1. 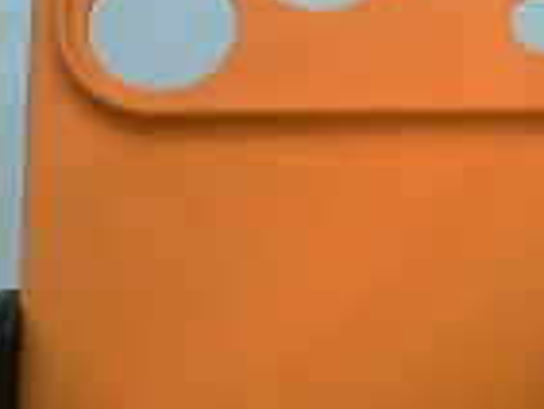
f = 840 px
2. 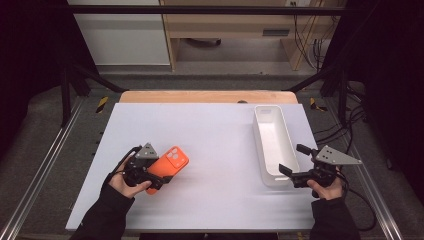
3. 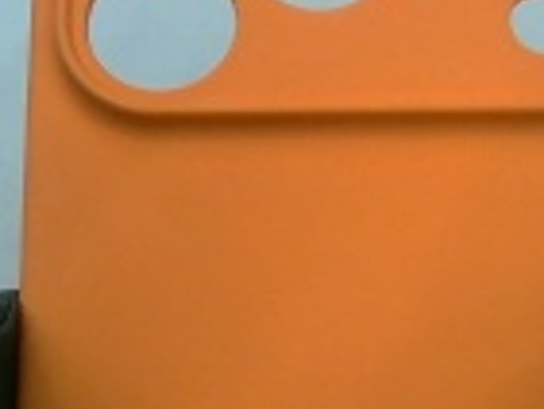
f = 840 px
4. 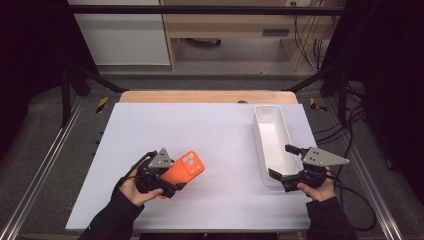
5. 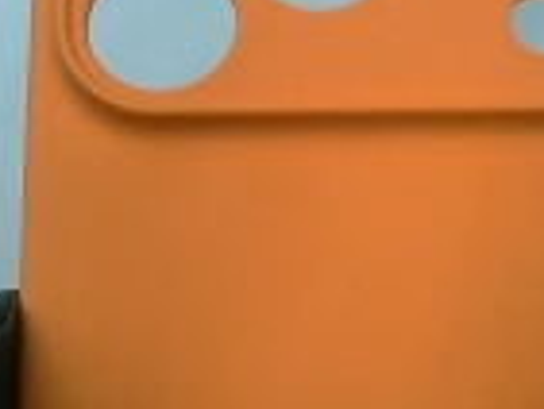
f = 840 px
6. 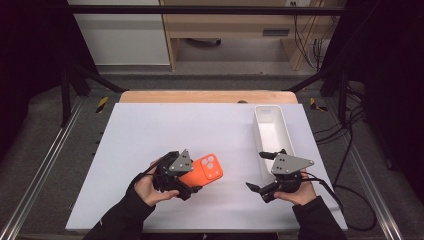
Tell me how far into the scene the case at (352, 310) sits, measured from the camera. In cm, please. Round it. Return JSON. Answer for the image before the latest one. {"result_cm": 8}
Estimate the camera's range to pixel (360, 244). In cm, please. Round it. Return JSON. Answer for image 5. {"result_cm": 9}
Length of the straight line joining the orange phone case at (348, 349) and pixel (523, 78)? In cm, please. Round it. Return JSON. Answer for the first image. {"result_cm": 3}
